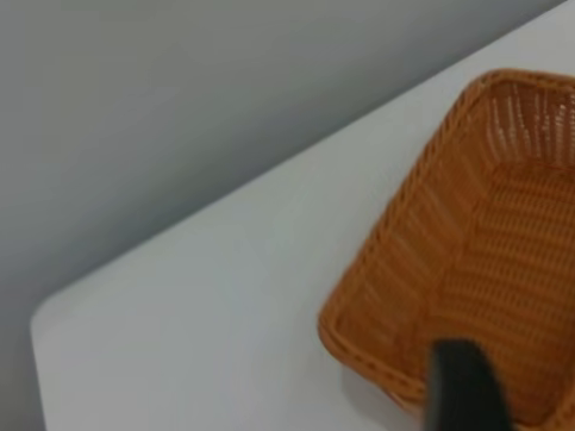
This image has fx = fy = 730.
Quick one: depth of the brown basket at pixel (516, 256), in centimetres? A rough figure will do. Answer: 58
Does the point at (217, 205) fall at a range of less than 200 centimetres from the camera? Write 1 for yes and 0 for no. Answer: 1
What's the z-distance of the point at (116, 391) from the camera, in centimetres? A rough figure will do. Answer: 66
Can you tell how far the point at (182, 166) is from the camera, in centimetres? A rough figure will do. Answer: 74
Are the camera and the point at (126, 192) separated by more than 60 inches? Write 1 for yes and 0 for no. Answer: 0
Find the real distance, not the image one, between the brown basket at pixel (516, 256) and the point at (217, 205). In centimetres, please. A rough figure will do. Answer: 31
